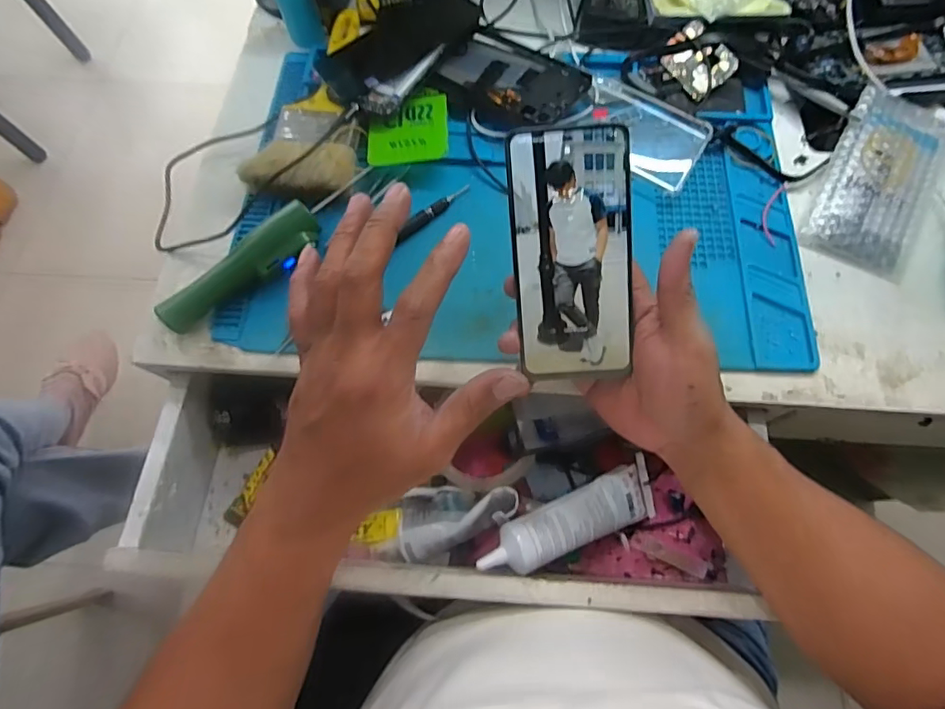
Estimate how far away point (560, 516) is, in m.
0.416
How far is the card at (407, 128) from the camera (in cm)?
48.3
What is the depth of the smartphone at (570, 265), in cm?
33.9
